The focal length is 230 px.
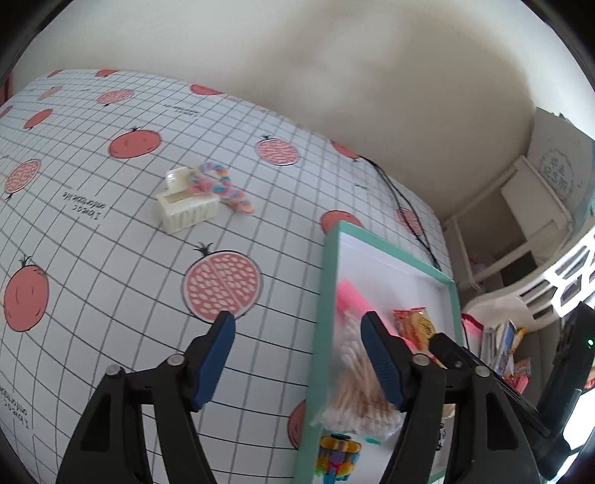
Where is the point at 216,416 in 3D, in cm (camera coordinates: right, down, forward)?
(-5.9, 11.7, 13.0)

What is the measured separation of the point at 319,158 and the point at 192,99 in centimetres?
24.4

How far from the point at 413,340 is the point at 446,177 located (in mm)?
437

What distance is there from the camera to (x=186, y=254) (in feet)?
0.59

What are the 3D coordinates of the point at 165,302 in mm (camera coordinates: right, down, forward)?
(-102, 36, 155)

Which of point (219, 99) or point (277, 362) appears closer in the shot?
point (277, 362)

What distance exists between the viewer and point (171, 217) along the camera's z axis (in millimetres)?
160

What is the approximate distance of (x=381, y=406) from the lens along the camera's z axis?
0.402ft

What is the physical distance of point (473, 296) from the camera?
38.7cm

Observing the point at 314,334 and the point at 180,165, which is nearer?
the point at 314,334

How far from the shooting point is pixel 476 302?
1.019 ft

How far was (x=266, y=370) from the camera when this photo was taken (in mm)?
165

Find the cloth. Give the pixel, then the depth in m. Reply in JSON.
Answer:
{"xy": [112, 261], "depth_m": 0.146}

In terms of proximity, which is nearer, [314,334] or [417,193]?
[314,334]

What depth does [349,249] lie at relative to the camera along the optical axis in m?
0.26

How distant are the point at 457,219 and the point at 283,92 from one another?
52.7cm

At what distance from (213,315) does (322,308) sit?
3.77 inches

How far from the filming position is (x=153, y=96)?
25.9cm
